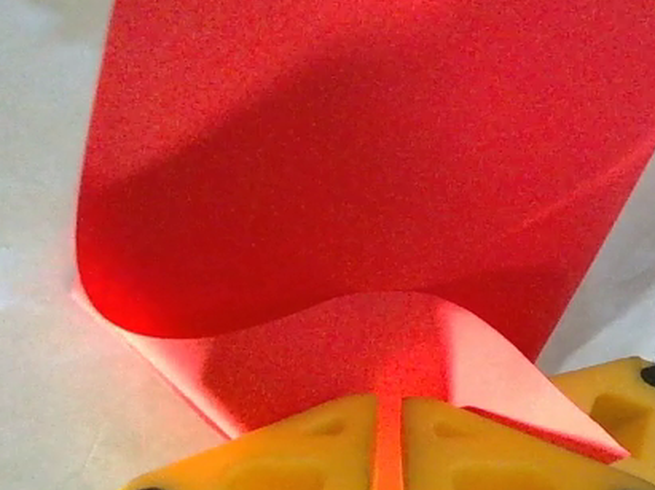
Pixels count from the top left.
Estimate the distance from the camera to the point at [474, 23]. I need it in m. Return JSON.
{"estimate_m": 0.08}
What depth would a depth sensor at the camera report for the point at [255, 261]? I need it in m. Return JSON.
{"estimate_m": 0.08}
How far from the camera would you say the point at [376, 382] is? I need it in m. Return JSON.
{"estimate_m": 0.10}
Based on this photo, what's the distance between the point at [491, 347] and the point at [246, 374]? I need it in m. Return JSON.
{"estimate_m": 0.04}
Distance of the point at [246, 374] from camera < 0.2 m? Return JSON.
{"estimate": true}
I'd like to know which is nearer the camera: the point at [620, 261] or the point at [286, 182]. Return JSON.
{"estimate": "point at [286, 182]"}
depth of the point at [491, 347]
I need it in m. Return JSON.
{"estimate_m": 0.10}
